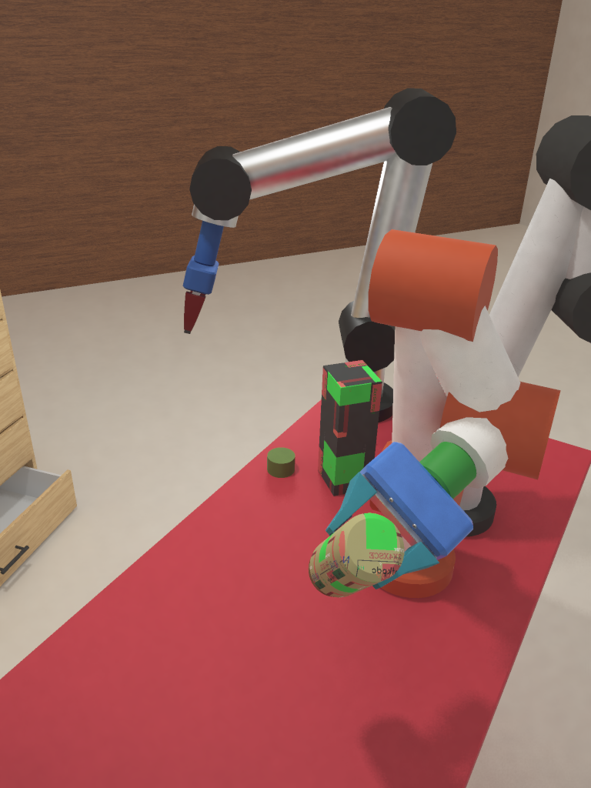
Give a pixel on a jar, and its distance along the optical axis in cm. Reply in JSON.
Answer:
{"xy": [357, 555], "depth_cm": 59.2}

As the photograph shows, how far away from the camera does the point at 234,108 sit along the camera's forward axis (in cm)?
369.5

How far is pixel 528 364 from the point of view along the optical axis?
10.049 feet

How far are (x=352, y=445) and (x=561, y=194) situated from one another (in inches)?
19.28

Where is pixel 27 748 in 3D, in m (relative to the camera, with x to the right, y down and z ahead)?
(-0.300, 0.396, 0.757)

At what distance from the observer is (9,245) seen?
3.497 m

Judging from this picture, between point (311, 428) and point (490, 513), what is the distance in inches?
15.82

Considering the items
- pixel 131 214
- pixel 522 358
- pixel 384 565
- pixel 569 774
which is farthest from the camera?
pixel 131 214

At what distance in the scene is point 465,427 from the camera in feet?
2.330

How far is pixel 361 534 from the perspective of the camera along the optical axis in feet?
1.970

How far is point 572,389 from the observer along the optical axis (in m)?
2.869

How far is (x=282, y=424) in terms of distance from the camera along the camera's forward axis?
8.469ft

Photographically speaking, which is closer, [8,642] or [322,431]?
[322,431]

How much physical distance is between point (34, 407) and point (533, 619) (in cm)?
193.3

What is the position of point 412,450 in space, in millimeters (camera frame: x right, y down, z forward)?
(146, 70, 841)

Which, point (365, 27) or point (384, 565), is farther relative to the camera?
point (365, 27)

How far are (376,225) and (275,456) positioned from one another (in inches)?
17.56

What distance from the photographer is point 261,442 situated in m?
2.471
